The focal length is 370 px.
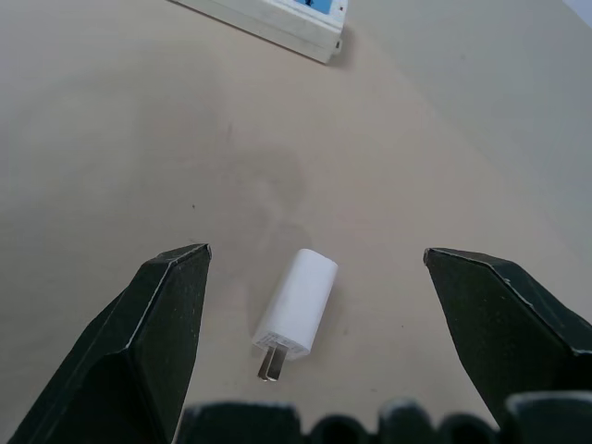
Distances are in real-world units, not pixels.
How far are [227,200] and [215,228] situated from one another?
2.0 centimetres

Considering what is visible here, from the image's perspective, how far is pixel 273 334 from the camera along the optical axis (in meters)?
0.162

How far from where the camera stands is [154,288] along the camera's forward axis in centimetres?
6.8

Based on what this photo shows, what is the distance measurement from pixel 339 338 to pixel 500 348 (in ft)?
0.399

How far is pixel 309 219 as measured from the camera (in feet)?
0.728

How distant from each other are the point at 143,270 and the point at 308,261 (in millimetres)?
117

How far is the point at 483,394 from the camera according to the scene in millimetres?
77

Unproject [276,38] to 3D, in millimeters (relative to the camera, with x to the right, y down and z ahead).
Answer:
(-12, -141, 280)

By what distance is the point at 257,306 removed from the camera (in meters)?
0.186

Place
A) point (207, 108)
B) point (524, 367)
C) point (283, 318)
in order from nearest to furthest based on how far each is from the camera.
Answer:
point (524, 367) < point (283, 318) < point (207, 108)

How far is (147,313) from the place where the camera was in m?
0.063

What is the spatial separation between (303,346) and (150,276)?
0.106 meters

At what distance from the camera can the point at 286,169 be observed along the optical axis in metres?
0.235

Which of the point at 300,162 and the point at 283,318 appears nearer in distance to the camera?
the point at 283,318

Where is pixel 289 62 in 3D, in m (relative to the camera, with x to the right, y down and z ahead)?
(-0.001, -0.123, 0.281)

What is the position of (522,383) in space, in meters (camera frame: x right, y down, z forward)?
(0.042, 0.029, 0.065)

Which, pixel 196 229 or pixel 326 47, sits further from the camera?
pixel 326 47

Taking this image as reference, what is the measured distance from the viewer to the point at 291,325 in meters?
0.164

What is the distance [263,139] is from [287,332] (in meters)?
0.131

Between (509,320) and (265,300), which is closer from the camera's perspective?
(509,320)

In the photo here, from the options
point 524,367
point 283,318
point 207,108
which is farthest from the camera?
point 207,108

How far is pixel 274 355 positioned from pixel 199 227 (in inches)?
3.05

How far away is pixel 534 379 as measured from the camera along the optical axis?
63mm
